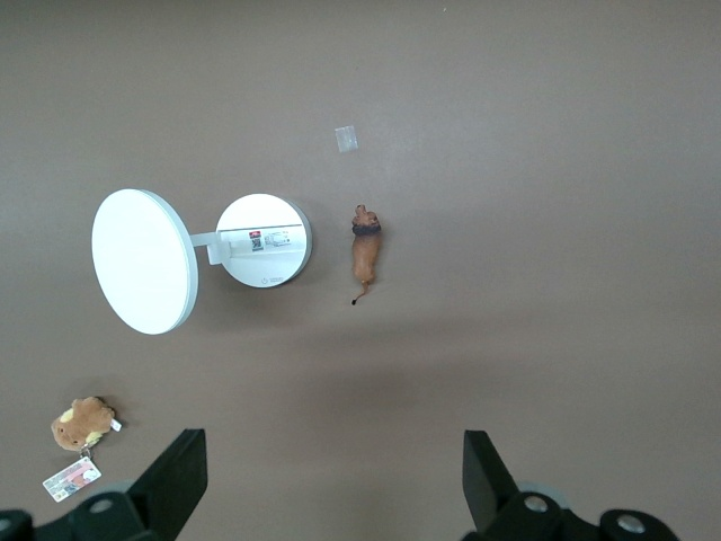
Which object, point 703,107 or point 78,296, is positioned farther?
point 78,296

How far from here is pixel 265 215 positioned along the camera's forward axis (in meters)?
0.543

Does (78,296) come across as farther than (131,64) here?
Yes

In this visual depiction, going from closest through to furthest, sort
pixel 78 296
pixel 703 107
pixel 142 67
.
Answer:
pixel 703 107 < pixel 142 67 < pixel 78 296

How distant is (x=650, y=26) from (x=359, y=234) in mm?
421

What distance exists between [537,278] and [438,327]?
0.460 ft

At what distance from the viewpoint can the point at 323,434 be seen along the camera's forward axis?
602 millimetres

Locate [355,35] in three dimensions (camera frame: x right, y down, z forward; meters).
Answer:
(-0.011, -0.296, 0.536)

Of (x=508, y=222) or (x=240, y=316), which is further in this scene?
(x=240, y=316)

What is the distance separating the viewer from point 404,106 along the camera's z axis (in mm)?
542

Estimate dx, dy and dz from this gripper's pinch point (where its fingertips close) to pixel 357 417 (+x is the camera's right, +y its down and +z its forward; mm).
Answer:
(2, 132, 431)

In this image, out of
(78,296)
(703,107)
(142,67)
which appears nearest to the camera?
(703,107)

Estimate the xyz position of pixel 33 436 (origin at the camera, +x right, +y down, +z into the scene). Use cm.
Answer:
(-48.8, 23.8, 63.9)

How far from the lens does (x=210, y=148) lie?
0.567 m

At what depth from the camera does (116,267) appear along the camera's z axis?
1.175ft

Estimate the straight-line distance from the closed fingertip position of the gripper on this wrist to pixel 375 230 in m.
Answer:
0.354

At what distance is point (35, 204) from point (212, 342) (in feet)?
1.012

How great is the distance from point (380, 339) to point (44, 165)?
513 mm

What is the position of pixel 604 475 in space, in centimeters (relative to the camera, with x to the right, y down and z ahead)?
(32.1, 26.7, 57.8)

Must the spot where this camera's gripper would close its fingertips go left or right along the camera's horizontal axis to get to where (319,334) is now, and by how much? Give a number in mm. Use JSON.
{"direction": "left", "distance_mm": 49}

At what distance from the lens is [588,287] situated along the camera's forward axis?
1.808 feet

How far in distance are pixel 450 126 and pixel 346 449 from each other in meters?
0.449

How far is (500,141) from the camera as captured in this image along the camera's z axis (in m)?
0.538

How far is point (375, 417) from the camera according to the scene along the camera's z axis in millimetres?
594

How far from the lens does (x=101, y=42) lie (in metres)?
0.561

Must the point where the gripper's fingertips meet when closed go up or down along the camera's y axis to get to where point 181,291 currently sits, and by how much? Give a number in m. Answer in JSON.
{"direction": "up", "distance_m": 0.050}

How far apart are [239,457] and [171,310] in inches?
14.36
